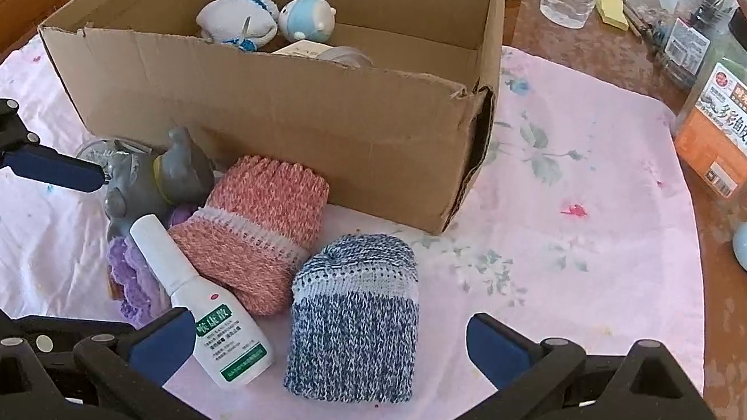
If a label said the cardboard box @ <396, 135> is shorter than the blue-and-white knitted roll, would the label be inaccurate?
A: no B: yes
B
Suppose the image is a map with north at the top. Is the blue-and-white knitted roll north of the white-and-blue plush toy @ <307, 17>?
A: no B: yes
A
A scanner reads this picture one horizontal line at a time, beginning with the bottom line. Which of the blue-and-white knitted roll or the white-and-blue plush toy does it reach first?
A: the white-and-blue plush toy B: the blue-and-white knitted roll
B
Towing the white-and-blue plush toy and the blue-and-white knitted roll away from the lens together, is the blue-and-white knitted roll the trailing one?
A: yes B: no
A
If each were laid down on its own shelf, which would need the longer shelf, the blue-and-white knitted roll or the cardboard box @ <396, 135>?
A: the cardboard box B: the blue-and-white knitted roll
A
